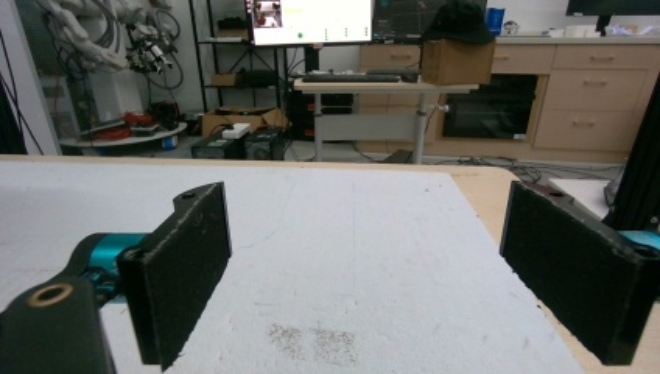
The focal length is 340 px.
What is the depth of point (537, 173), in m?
2.460
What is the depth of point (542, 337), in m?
0.201
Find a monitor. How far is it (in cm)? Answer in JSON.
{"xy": [287, 22], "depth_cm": 169.3}
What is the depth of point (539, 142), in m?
2.595
